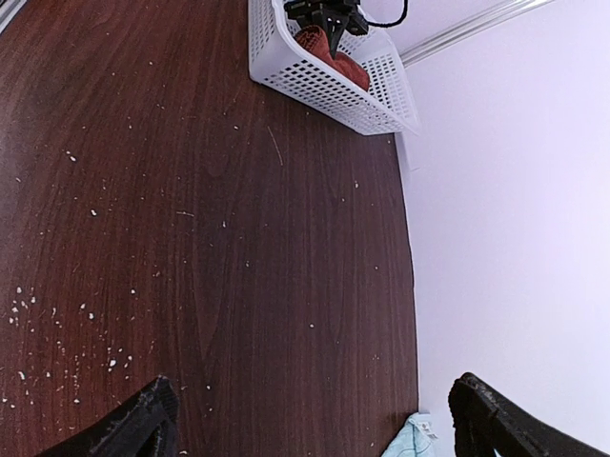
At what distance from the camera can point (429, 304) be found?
569 mm

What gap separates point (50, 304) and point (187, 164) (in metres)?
0.184

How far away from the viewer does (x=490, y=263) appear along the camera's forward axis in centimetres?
51.0

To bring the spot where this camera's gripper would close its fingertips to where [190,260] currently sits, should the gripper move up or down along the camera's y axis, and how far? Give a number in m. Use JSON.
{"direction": "up", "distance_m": 0.023}

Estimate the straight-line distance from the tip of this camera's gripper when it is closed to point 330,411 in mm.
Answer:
319

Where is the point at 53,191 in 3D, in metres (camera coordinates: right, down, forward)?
(-0.203, -0.028, 0.200)

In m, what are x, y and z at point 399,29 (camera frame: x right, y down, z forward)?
(0.221, -0.483, 0.672)

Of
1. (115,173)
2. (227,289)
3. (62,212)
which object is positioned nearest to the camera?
(62,212)

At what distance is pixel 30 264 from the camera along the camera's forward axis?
0.576 ft

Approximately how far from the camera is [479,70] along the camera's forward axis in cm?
60.0

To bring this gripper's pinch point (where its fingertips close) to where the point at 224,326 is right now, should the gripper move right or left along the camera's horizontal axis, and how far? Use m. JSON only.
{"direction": "left", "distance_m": 0.082}

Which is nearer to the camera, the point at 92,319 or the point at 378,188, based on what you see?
the point at 92,319

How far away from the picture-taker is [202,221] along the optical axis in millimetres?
302

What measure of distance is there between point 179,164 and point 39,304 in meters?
0.183

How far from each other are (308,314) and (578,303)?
1.415 feet

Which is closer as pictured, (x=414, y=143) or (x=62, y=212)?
(x=62, y=212)

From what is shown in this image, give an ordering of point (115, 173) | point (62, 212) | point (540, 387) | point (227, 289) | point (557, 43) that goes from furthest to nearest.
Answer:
point (557, 43) → point (540, 387) → point (227, 289) → point (115, 173) → point (62, 212)

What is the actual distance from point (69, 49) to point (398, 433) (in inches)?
27.03

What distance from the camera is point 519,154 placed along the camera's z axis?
0.510m

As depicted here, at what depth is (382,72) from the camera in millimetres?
590

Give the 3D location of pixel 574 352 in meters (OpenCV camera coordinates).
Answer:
(0.418, 0.200, 0.364)

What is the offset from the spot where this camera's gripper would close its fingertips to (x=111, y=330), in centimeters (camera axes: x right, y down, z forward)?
(-15.7, 2.7, 12.0)

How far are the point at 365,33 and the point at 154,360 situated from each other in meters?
0.556

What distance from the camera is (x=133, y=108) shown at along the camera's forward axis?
26.8 cm

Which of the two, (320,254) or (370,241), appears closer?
(320,254)

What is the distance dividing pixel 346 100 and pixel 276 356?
34.7 cm

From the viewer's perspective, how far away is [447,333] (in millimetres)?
529
